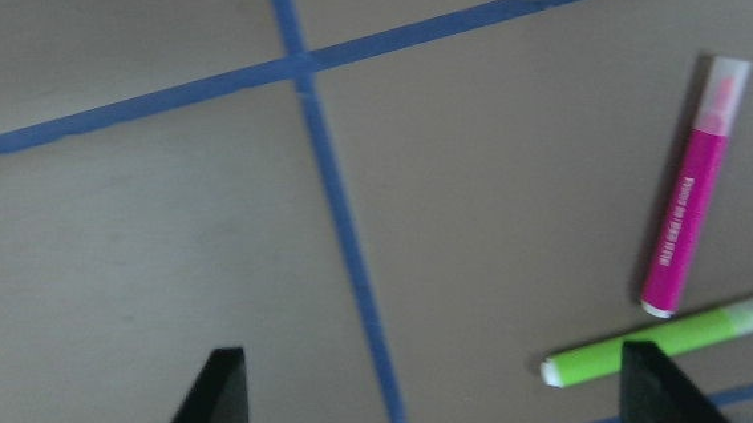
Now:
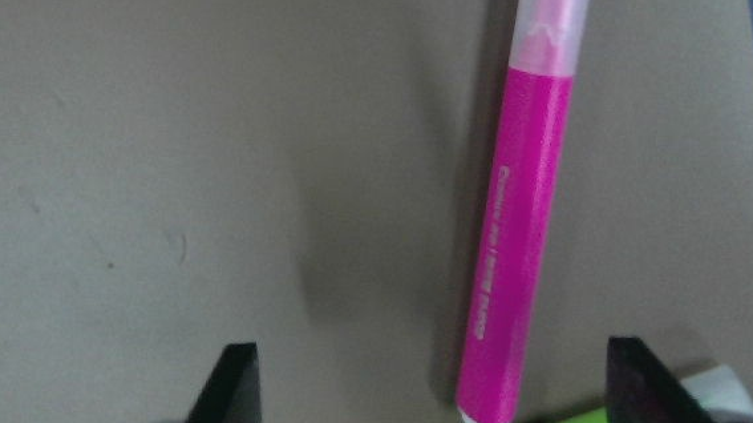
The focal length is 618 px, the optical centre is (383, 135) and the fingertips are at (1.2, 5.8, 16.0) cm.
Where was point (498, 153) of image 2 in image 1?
[683, 171]
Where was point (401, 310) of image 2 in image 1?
[617, 251]
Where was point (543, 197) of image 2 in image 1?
[707, 195]
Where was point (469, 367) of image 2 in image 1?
[655, 280]
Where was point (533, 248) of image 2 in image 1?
[698, 219]
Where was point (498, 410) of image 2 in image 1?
[669, 302]
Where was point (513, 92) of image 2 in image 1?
[695, 141]
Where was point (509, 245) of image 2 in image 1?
[688, 217]
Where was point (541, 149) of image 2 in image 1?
[708, 170]
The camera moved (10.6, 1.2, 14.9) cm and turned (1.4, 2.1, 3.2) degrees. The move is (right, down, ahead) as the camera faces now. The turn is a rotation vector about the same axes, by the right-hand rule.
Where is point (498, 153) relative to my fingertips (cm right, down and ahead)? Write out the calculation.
In image 1: (683, 171)
Lens distortion: small
Without the rotation = (683, 171) rotated by (-1.4, -2.1, -3.2) degrees = (658, 170)
Parallax in x = 658 - 498 = 160 px
Pixels from centre = 658 - 383 = 275 px
Depth = (focal length × move right - pixels from centre × move ahead) / parallax = (618 × 10.6 - 275 × 14.9) / 160 = (6550.8 - 4097.5) / 160 = 2453.3 / 160 = 15.3 cm
Right of the camera = (x - centre x) × depth / focal length = (498 - 383) × 15.3 / 618 = 2.8 cm
Down from the camera = (y - centre y) × depth / focal length = (153 - 135) × 15.3 / 618 = 0.4 cm
Offset = (right, down, depth) - fingertips = (2.8, 0.4, 15.3) - (1.2, 5.8, 16.0) = (1.6, -5.4, -0.7) cm
If I closed now, would that point be between the fingertips? no
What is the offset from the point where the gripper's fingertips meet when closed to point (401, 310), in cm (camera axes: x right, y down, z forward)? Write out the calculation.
In image 1: (617, 251)
Lens distortion: small
Without the rotation = (617, 251) rotated by (-1.4, -2.1, -3.2) degrees = (599, 253)
Parallax in x = 599 - 401 = 198 px
Pixels from centre = 599 - 383 = 216 px
Depth = (focal length × move right - pixels from centre × move ahead) / parallax = (618 × 10.6 - 216 × 14.9) / 198 = (6550.8 - 3218.4) / 198 = 3332.4 / 198 = 16.8 cm
Right of the camera = (x - centre x) × depth / focal length = (401 - 383) × 16.8 / 618 = 0.5 cm
Down from the camera = (y - centre y) × depth / focal length = (310 - 135) × 16.8 / 618 = 4.8 cm
Offset = (right, down, depth) - fingertips = (0.5, 4.8, 16.8) - (1.2, 5.8, 16.0) = (-0.7, -1.0, 0.8) cm
If I closed now, would that point be between the fingertips? maybe
